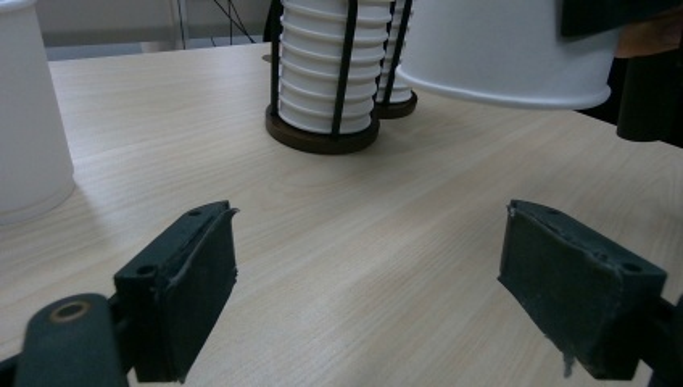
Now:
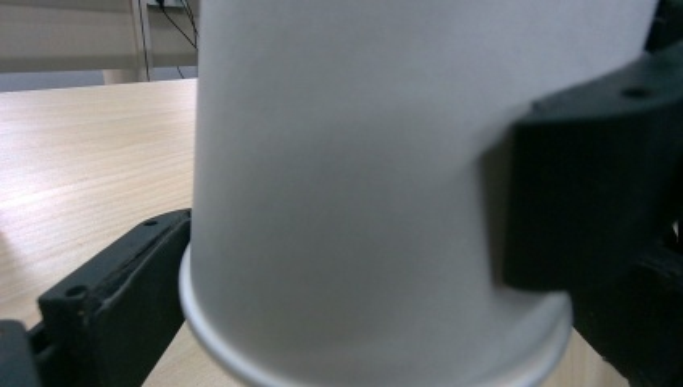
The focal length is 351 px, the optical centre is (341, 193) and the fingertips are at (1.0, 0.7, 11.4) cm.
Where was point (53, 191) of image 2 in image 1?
[119, 149]
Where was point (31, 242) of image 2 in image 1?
[106, 194]
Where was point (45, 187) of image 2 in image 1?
[111, 146]
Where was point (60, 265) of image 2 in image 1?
[132, 214]
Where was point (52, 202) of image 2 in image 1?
[119, 159]
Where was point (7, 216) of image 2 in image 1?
[82, 171]
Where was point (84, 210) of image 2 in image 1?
[148, 167]
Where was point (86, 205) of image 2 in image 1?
[149, 163]
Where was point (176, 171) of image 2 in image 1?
[226, 133]
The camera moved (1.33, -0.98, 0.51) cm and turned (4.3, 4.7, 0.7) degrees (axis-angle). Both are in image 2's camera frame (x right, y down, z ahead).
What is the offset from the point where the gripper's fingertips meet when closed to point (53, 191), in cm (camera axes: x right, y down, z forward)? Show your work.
Match in image 1: (119, 149)
Lens distortion: small
Without the rotation = (119, 149) rotated by (-4.3, -4.7, -0.7) degrees = (78, 177)
Shift in x = 78 - 53 = 25 px
Pixels from centre = 78 - 341 = -263 px
Depth = (focal length × move right - pixels from centre × move ahead) / shift = (351 × 1.33 - (-263) × 0.51) / 25 = (466.83 - (-134.13)) / 25 = 600.96 / 25 = 24.0 cm
Right of the camera ≈ -19.9 cm
Down from the camera ≈ -0.2 cm
Offset = (right, down, depth) - fingertips = (-19.9, -0.2, 24.0) - (1.0, 0.7, 11.4) = (-20.9, -0.9, 12.6) cm
Between the fingers? no
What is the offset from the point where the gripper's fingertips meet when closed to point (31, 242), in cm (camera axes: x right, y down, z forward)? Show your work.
Match in image 1: (106, 194)
Lens distortion: small
Without the rotation = (106, 194) rotated by (-4.3, -4.7, -0.7) degrees = (61, 225)
Shift in x = 61 - 31 = 30 px
Pixels from centre = 61 - 341 = -280 px
Depth = (focal length × move right - pixels from centre × move ahead) / shift = (351 × 1.33 - (-280) × 0.51) / 30 = (466.83 - (-142.8)) / 30 = 609.63 / 30 = 20.3 cm
Right of the camera ≈ -18.2 cm
Down from the camera ≈ 2.9 cm
Offset = (right, down, depth) - fingertips = (-18.2, 2.9, 20.3) - (1.0, 0.7, 11.4) = (-19.2, 2.2, 8.9) cm
Between the fingers? no
